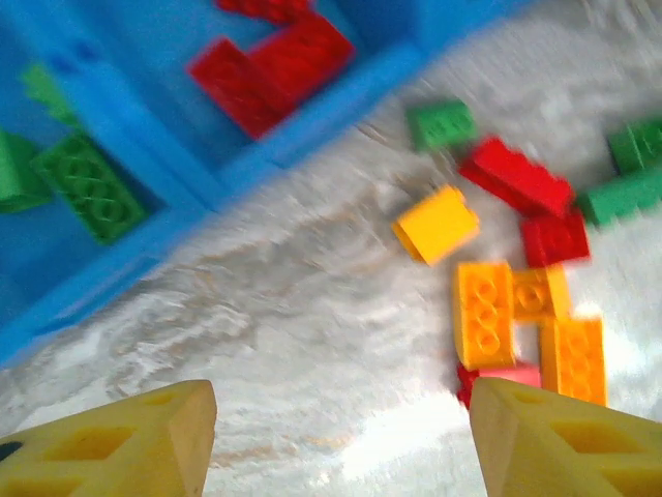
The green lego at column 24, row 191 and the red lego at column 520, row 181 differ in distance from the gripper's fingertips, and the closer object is the red lego.
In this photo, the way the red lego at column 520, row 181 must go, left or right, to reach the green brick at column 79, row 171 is left.
